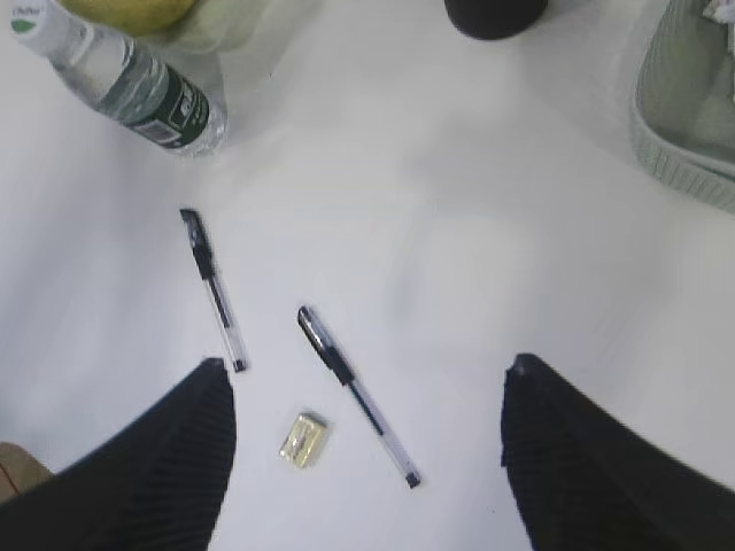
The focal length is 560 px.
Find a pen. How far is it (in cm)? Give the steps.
Pixel: (317, 335)
Opposite edges: (299, 308), (415, 485)
Apparent size = sqrt((415 - 299)^2 + (485 - 308)^2) = 212 px
True size ≈ 15.0 cm
Depth = focal length * true size / apparent size = 560 * 15.0 / 212 = 39.6 cm
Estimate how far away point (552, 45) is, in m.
0.42
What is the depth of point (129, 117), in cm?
41.5
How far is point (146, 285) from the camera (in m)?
0.49
